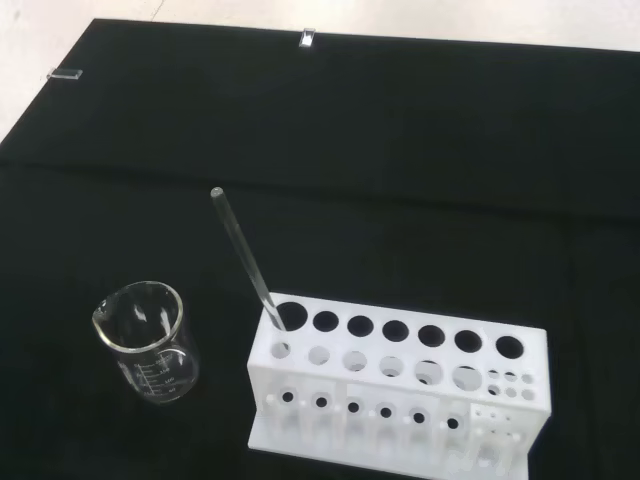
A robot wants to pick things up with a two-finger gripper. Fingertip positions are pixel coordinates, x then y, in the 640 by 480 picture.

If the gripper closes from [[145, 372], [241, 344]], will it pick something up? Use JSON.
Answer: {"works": false, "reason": "finger_hits_object"}

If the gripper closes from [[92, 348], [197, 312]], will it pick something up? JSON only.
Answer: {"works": true}

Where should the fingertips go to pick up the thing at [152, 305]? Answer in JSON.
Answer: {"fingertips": [[94, 358], [198, 312]]}

